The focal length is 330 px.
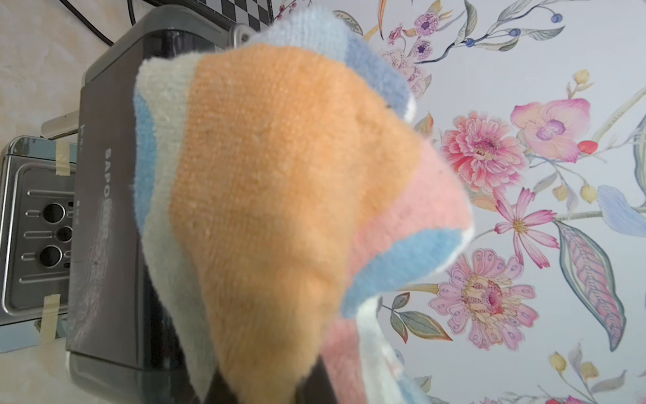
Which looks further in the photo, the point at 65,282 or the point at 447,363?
the point at 447,363

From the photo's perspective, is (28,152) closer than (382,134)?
No

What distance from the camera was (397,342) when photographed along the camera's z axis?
0.69m

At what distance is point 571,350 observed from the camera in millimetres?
570

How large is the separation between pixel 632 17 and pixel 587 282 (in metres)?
0.33

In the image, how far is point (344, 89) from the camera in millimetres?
69

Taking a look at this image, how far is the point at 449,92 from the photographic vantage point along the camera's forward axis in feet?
1.88

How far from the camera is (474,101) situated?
55.9cm

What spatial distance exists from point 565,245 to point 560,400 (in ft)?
0.70

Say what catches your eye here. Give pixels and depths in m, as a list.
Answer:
- cloth [279, 206]: 0.065 m

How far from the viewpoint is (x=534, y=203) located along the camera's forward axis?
0.55 m

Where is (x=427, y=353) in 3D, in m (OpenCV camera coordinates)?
(0.177, 0.248, 0.665)

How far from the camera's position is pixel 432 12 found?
0.56 m

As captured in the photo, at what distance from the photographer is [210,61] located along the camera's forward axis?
6.7cm

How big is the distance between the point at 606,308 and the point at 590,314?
2.0 cm

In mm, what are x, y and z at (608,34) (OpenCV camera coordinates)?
(369, -209, 480)

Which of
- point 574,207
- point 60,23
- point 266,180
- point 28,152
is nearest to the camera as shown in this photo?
point 266,180

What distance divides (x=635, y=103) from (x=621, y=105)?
0.040 feet
